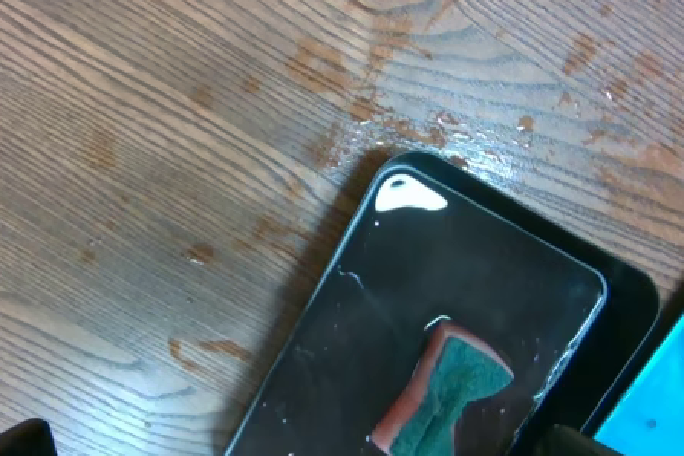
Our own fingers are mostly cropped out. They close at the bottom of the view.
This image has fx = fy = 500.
Do we move right or left to line up with the sponge at (464, 372)?
Answer:
right
Would moving the gripper 30 centimetres in its pointing direction leave it still before the sponge at (464, 372)? (Y/N)
Answer:
N
